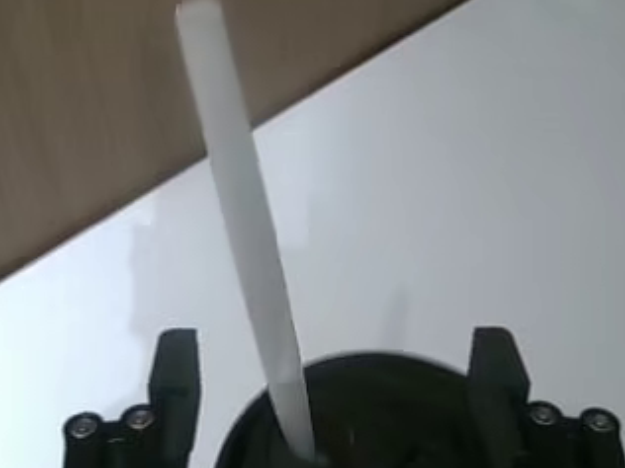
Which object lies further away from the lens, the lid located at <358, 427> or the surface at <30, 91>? The surface at <30, 91> is the farther one.
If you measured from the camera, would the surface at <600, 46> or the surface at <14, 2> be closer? The surface at <14, 2>.
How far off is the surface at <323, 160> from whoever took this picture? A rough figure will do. Around 454 millimetres.
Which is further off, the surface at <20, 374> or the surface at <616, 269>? The surface at <616, 269> lies farther out.
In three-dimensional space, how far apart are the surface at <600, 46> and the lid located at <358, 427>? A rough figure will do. Estimated: 437 millimetres.
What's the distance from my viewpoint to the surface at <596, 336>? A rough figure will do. Estimated at 374 millimetres.
